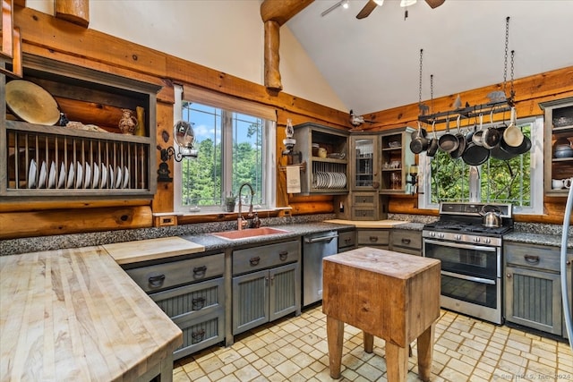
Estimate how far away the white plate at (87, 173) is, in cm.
194.2
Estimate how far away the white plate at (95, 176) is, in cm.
197.1
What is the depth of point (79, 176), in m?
1.913
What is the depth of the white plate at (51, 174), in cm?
180.3
